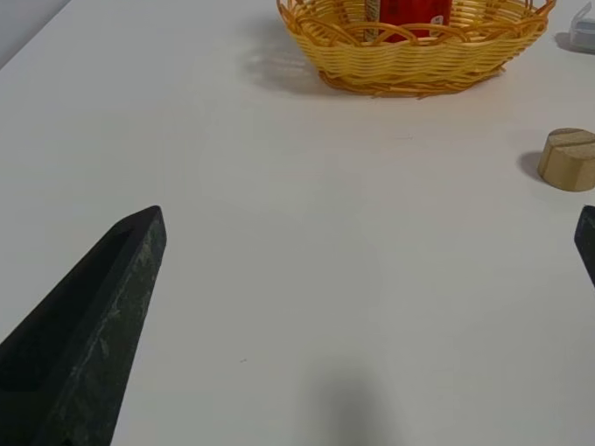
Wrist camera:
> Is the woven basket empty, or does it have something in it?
It has something in it
> Camera-wise, pixel 420,177 or pixel 206,292, which is closer?
Pixel 206,292
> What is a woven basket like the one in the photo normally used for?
It is used for holding or carrying things.
> depth of the basket at 416,52
Answer in centimetres.
33.8cm
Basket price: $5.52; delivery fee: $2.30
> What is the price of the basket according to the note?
$5.52
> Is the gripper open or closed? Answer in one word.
Open
